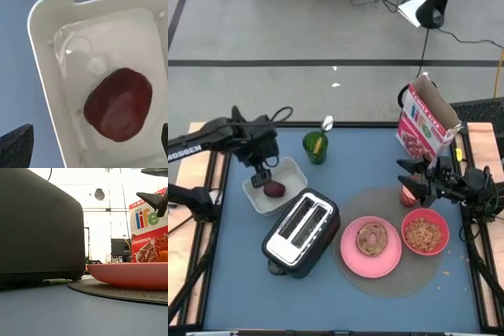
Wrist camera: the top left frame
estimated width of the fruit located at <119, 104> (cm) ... 7
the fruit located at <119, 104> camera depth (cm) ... 19
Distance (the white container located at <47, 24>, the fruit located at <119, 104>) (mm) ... 103
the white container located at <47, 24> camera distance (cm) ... 20
